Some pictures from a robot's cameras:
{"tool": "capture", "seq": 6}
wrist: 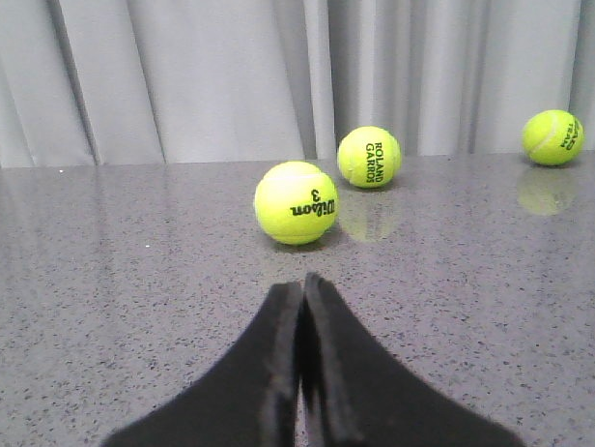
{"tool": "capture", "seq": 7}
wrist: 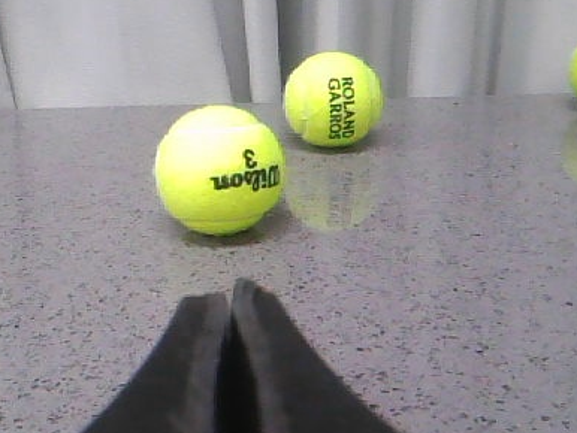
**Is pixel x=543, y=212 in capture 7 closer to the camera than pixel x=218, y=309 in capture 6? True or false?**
False

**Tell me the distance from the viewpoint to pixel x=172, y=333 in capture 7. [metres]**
0.105 m

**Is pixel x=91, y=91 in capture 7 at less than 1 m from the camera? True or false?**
True

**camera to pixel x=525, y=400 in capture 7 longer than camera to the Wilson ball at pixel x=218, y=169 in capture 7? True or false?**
False

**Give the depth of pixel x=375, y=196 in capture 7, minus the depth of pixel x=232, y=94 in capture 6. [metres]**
-0.185 m

